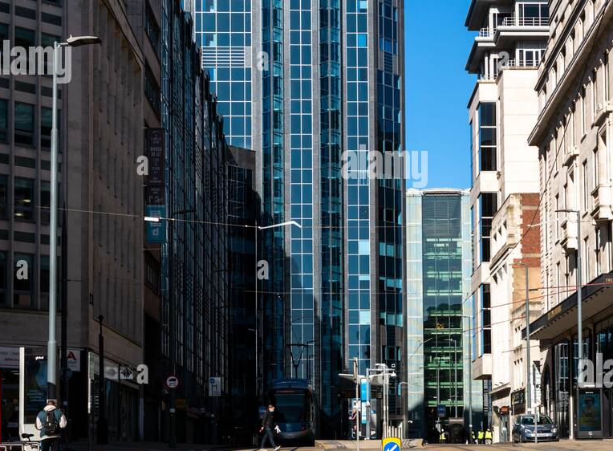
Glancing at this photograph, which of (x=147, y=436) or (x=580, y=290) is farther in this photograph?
(x=147, y=436)

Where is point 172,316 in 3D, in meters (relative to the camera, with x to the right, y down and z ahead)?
(-6.21, 4.24, 64.72)

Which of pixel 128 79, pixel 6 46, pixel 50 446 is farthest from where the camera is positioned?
pixel 128 79

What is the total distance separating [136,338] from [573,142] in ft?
88.2

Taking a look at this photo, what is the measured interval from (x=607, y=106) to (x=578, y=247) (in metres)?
7.41

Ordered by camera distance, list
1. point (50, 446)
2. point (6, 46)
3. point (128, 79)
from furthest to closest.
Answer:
point (128, 79) > point (6, 46) > point (50, 446)

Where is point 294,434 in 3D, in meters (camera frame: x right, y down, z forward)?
(-0.64, 10.96, 72.52)

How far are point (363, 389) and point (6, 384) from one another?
72.3 feet

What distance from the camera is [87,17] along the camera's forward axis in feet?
206

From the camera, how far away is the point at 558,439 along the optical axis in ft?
252

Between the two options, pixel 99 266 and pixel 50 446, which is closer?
pixel 50 446

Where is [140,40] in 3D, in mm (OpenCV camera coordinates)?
(-9538, -10668, 79884)

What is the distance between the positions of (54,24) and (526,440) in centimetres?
3086

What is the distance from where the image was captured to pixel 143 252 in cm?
7982

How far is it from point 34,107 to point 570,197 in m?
32.7

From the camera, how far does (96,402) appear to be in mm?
61595

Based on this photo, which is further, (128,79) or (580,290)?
(128,79)

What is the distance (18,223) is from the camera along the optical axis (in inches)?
2347

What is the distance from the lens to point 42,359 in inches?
2336

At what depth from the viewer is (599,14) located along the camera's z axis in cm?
6553

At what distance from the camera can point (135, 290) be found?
77.2 meters

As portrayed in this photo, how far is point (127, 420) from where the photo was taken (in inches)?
2829

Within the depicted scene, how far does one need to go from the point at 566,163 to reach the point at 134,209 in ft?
81.6
